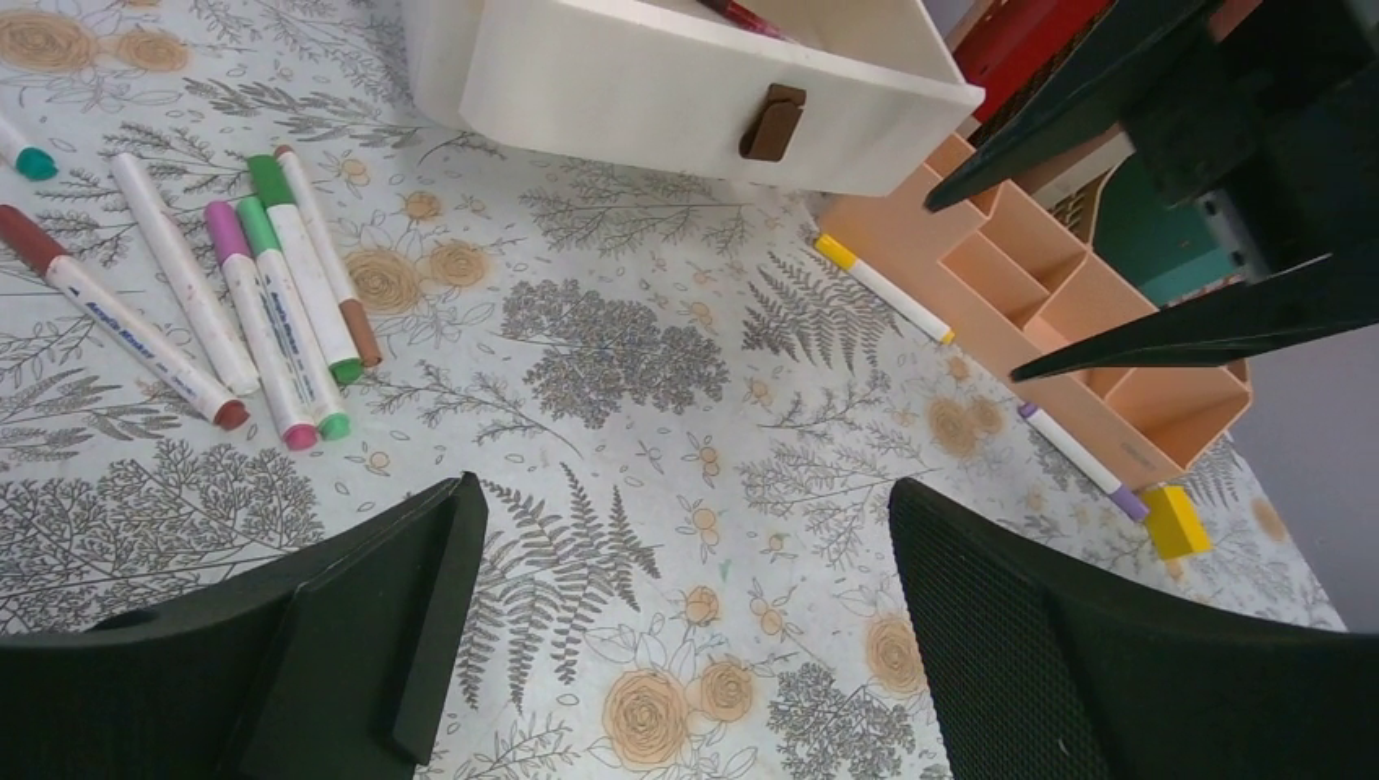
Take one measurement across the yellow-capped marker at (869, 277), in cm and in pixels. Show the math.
Real span ≈ 12.3 cm
Edge pixels: (819, 239), (952, 340)
Apparent span = sqrt((952 - 819)^2 + (340 - 239)^2) = 167 px
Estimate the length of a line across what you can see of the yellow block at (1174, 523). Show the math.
Real span ≈ 5.0 cm
Edge pixels: (1158, 488), (1188, 555)
Apparent span = sqrt((1188 - 1158)^2 + (555 - 488)^2) = 73 px
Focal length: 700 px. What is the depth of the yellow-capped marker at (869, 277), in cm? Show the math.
Distance from the camera = focal length * real span / apparent span = 700 * 12.3 / 167 = 51.6 cm
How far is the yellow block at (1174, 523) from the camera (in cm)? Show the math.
Distance from the camera = focal length * real span / apparent span = 700 * 5.0 / 73 = 47.9 cm
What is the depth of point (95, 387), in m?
0.265
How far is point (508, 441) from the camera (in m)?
0.331
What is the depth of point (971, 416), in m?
0.493
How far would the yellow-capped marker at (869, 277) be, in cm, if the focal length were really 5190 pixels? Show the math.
Distance from the camera = focal length * real span / apparent span = 5190 * 12.3 / 167 = 382.3 cm
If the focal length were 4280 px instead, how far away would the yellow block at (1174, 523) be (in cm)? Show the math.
Distance from the camera = focal length * real span / apparent span = 4280 * 5.0 / 73 = 293.2 cm
